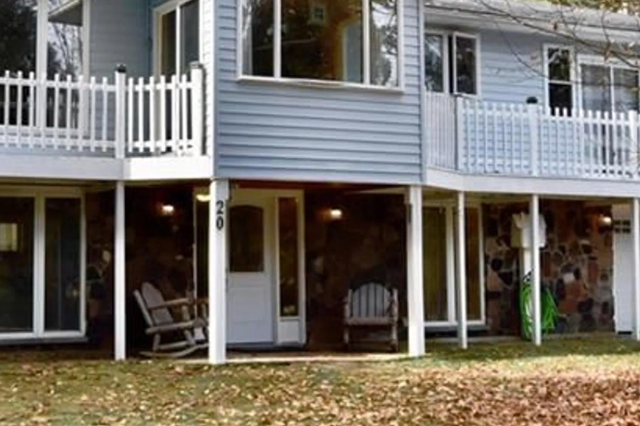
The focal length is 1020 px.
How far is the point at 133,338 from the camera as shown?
13.0 meters

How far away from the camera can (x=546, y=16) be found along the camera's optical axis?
1610 centimetres

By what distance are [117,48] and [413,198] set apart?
424 cm

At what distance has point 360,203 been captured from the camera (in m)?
14.8

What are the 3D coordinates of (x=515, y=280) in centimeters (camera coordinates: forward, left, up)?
(1639, -301, -103)

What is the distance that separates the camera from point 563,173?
1487 cm

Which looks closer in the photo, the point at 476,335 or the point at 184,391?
the point at 184,391

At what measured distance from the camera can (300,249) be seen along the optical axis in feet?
46.9

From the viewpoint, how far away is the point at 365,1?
12.6 meters

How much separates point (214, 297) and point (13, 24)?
432cm

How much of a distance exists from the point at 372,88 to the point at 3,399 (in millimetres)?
5978

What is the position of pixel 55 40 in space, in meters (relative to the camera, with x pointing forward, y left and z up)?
(12.63, 3.36, 2.20)

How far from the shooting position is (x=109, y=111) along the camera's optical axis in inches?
490

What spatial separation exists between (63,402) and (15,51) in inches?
218

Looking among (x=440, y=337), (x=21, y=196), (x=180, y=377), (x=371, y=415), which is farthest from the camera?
(x=440, y=337)

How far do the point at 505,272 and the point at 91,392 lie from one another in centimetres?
877

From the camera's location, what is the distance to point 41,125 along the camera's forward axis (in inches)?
445

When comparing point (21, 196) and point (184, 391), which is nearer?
point (184, 391)

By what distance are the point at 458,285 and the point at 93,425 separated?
8.05m

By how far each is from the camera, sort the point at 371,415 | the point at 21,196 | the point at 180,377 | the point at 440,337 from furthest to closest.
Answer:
the point at 440,337
the point at 21,196
the point at 180,377
the point at 371,415

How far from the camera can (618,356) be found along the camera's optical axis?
527 inches

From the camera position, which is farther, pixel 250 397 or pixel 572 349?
pixel 572 349

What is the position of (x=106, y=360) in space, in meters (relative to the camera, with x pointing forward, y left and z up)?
(11.62, 2.45, -1.69)
